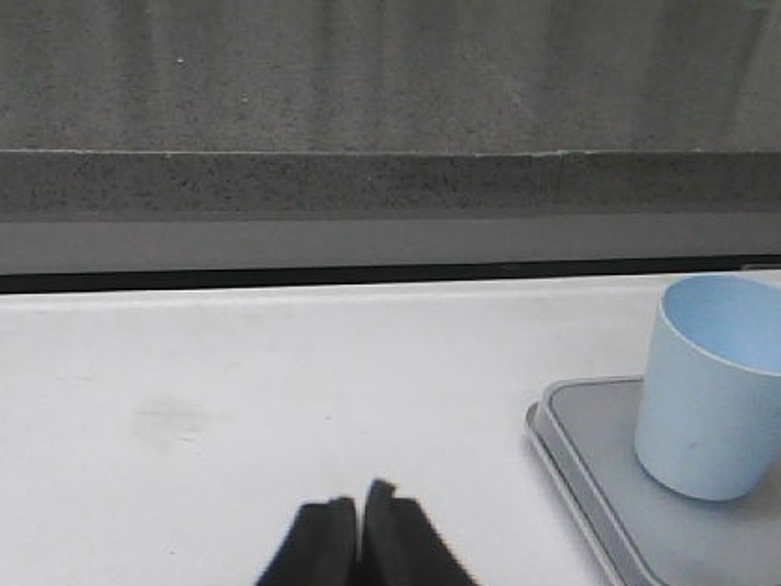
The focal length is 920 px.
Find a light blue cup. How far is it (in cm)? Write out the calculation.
Pixel: (716, 412)
Edges: (693, 497), (765, 282)
Size in the image = sqrt((765 - 693)**2 + (497 - 282)**2) = 227 px
Physical size ~ 10.0 cm
Depth = focal length * physical size / size in the image = 920 * 10.0 / 227 = 40.5 cm
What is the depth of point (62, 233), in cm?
56.2
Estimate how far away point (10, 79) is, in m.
0.604
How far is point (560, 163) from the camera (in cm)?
58.5
